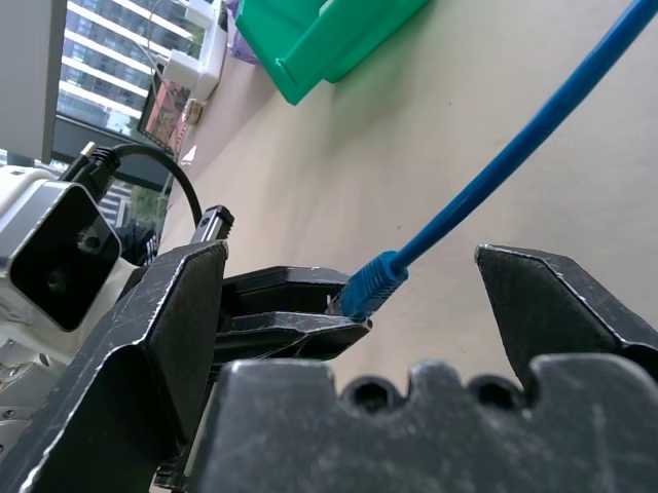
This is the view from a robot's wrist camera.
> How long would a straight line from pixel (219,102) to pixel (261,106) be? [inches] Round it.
7
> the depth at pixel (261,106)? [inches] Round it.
16
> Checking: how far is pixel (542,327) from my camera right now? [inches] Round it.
3
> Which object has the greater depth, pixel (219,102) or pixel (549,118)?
pixel (219,102)
